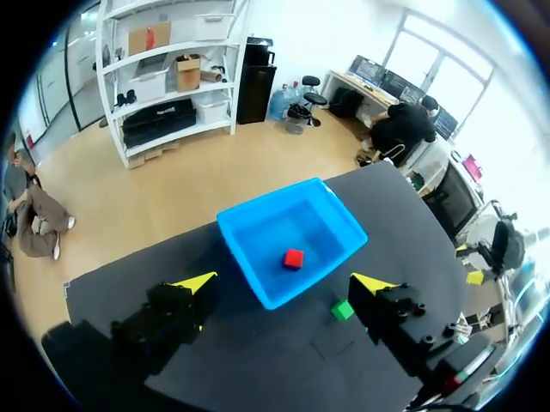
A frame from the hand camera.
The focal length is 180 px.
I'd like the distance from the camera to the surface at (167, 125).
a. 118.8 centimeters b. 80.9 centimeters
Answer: a
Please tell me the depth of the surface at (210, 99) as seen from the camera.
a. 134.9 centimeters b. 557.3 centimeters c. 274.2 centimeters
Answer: a
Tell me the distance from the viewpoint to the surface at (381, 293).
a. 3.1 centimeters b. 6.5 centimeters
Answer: b
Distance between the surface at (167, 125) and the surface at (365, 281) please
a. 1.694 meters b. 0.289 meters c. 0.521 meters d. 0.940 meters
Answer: a
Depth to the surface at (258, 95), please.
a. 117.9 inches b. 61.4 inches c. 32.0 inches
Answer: b
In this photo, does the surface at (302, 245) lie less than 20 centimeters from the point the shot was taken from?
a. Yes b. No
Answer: b
